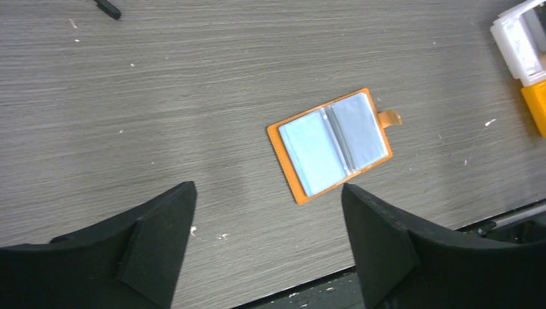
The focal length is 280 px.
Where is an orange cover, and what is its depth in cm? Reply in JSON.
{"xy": [389, 118], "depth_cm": 38.0}
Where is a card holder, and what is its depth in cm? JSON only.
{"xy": [328, 141], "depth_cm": 35.5}
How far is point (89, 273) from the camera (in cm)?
6.4
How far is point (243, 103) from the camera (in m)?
0.33
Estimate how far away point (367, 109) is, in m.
0.38
